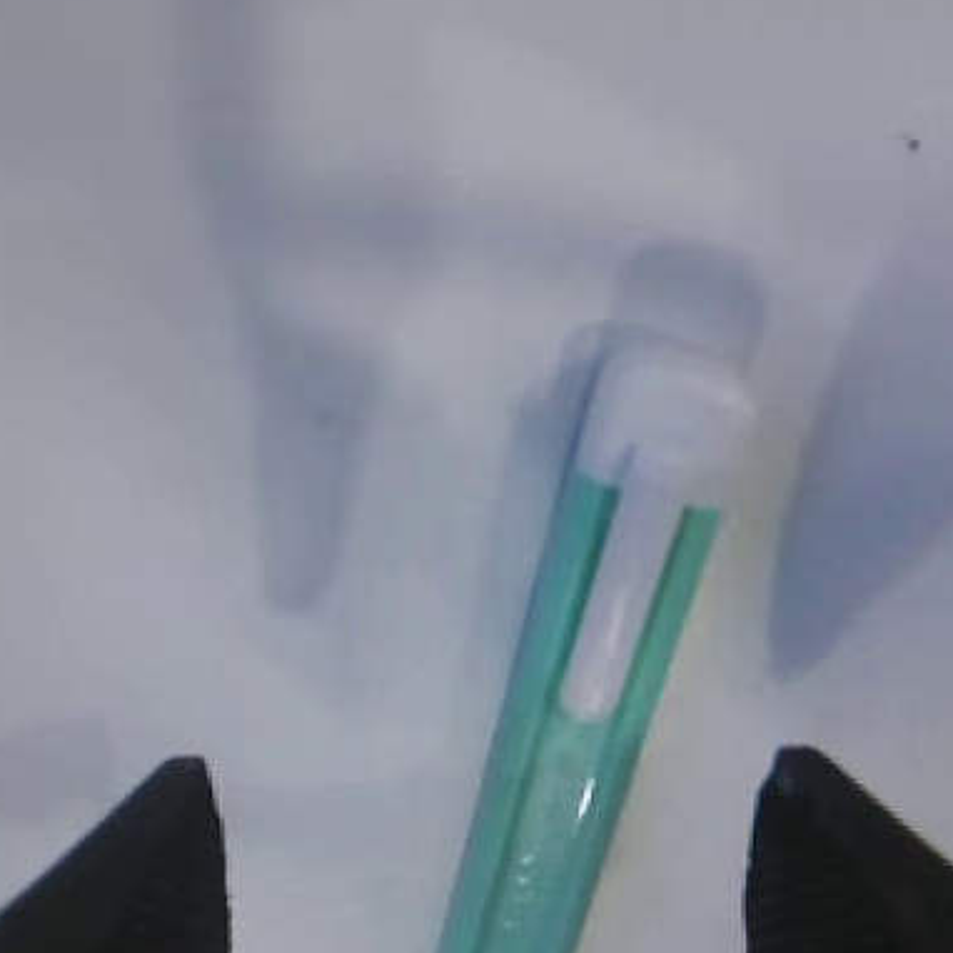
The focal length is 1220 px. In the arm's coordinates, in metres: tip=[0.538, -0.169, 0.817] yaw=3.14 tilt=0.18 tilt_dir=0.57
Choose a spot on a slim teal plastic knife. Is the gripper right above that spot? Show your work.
Slim teal plastic knife: at (560, 854)
Going straight down, the gripper lands at: (492, 709)
Error right in the image ≈ 0.008 m
Error up in the image ≈ -0.016 m
Image right, in the arm's axes = (cos(yaw), sin(yaw)) = (cos(3.14), sin(3.14)) = (-1.000, 0.002)
Image up, in the arm's axes = (-sin(yaw), cos(yaw)) = (-0.002, -1.000)
Move = error right × image right + error up × image up = 0.008 × (-1.000, 0.002) + (-0.016) × (-0.002, -1.000) = (-0.008, 0.016) m
Target = tip + move = (0.538, -0.169) + (-0.008, 0.016) = (0.530, -0.153) m
Distance to move = √((-0.008)² + 0.016²) = 0.018 m
Lined up (within 0.02 m)? 0.018 < 0.02, so yes
